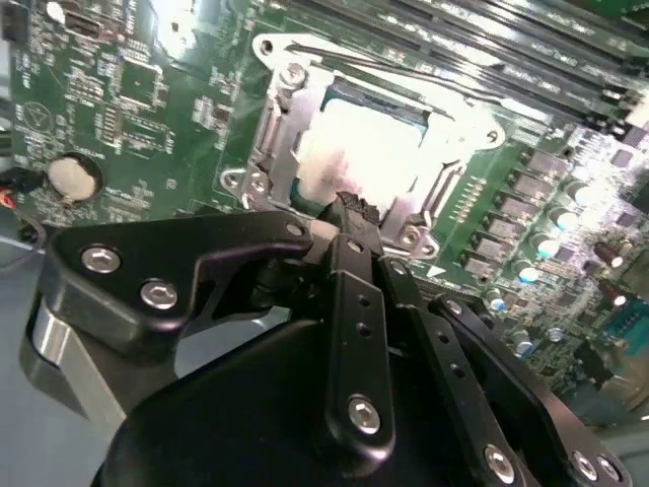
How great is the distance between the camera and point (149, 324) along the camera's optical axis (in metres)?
0.064

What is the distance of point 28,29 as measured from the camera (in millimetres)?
152

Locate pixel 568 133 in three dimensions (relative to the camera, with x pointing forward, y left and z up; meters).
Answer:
(0.158, -0.098, 0.043)

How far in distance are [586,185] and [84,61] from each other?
0.206 metres

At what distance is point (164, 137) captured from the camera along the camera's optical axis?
169 mm

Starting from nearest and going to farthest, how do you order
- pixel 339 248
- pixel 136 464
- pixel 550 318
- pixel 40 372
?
pixel 136 464 → pixel 40 372 → pixel 339 248 → pixel 550 318

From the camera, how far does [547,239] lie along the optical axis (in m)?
0.173

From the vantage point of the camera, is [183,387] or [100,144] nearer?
[183,387]

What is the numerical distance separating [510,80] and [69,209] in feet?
0.647

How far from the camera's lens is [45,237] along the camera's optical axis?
0.181 metres

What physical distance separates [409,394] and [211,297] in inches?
1.89

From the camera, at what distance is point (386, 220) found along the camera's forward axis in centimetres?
17.3

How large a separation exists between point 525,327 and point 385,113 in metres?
0.133

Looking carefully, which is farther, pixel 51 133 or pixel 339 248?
pixel 51 133

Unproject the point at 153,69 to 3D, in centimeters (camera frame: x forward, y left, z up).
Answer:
(15.6, 6.6, 6.7)

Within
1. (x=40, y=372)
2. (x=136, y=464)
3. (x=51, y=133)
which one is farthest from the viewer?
(x=51, y=133)

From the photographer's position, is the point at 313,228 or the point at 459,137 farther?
the point at 459,137

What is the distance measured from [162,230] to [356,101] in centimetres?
9.6

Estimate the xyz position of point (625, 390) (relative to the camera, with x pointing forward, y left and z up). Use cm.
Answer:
(18.7, -14.2, -7.0)

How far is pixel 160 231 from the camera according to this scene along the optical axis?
0.084 meters

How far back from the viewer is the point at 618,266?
7.25 inches

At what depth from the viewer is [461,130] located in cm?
15.7

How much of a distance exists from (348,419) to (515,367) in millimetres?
61
